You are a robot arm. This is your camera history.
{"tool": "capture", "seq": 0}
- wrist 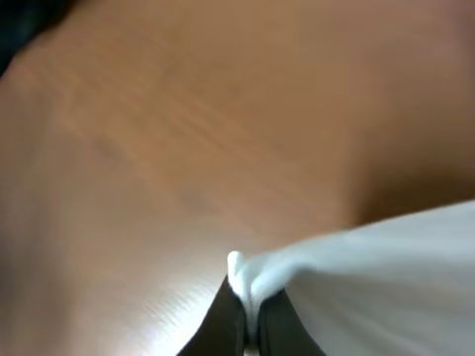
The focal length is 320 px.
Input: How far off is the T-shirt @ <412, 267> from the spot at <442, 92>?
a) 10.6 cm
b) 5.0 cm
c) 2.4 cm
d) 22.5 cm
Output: a
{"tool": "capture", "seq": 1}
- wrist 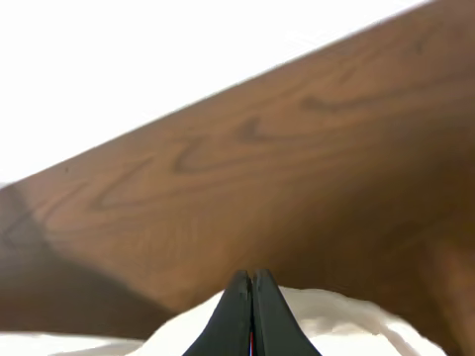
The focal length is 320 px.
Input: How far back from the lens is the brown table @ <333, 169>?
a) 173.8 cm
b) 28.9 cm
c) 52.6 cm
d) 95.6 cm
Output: b
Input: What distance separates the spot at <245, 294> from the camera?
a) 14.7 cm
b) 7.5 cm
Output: b
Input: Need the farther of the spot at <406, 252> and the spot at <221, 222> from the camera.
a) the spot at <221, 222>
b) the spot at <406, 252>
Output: a
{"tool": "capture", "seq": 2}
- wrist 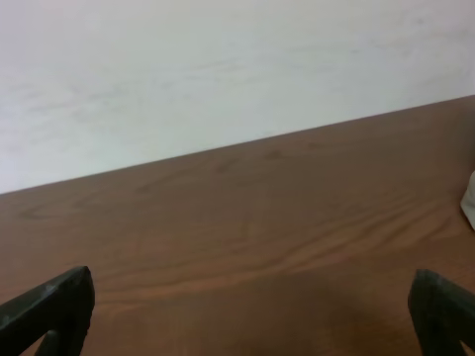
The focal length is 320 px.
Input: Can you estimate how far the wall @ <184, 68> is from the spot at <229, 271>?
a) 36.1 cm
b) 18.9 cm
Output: a
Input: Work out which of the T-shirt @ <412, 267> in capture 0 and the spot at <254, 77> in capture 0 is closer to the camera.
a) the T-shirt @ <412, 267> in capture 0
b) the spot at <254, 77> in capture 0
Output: a
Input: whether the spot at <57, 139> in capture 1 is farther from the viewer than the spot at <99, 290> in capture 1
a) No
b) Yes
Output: b
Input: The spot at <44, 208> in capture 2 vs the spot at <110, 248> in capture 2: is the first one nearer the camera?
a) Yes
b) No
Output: b
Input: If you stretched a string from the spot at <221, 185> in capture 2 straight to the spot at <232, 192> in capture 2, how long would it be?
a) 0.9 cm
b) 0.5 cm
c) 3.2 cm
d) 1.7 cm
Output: c
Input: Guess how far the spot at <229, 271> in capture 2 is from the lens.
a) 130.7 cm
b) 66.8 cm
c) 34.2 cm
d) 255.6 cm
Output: c
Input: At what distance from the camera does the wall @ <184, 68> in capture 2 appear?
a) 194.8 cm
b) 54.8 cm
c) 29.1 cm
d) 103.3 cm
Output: b
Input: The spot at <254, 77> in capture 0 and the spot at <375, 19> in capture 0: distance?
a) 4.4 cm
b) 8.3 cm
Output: b
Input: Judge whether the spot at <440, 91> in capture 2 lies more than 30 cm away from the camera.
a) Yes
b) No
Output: a
